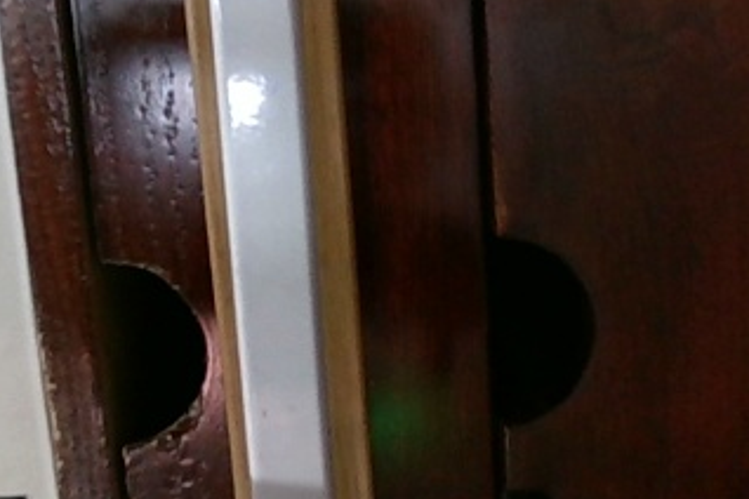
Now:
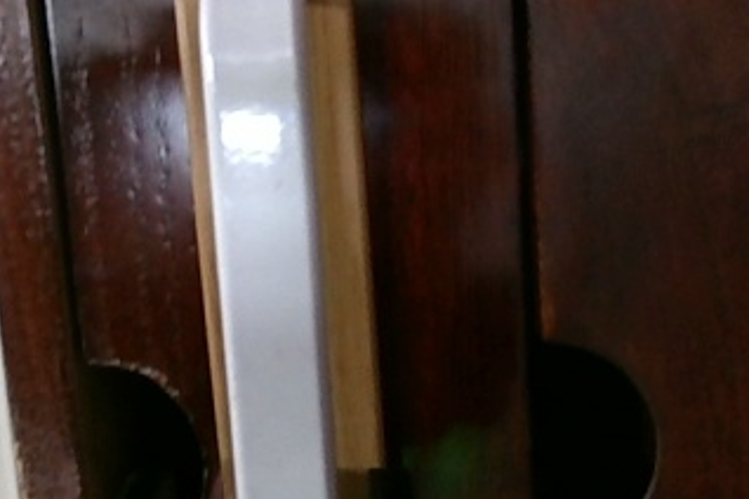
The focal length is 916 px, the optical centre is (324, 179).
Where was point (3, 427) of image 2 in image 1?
[27, 321]
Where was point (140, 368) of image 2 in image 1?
[148, 266]
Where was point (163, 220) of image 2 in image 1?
[168, 136]
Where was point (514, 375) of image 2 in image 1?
[472, 267]
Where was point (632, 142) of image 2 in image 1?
[571, 65]
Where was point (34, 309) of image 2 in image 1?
[55, 216]
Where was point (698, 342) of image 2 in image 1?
[628, 237]
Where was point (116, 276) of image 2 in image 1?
[127, 186]
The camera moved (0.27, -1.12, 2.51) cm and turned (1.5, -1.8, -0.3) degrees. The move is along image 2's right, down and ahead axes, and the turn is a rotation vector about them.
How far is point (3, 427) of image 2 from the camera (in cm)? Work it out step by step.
Match in image 1: (27, 321)
Lens distortion: small
Without the rotation = (27, 321) rotated by (-1.5, 1.8, 0.3) degrees = (56, 343)
Shift in y = 343 - 427 = -84 px
Pixels from centre = 343 - 179 = 164 px
Depth = (focal length × move down - pixels from centre × move ahead) / shift = (916 × (-1.12) - 164 × 2.51) / (-84) = (-1025.92 - 411.64) / (-84) = -1437.56 / (-84) = 17.1 cm
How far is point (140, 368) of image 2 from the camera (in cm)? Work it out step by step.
Match in image 1: (148, 266)
Lens distortion: small
Without the rotation = (148, 266) rotated by (-1.5, 1.8, 0.3) degrees = (177, 289)
Shift in y = 289 - 368 = -79 px
Pixels from centre = 289 - 179 = 110 px
Depth = (focal length × move down - pixels from centre × move ahead) / shift = (916 × (-1.12) - 110 × 2.51) / (-79) = (-1025.92 - 276.1) / (-79) = -1302.02 / (-79) = 16.5 cm
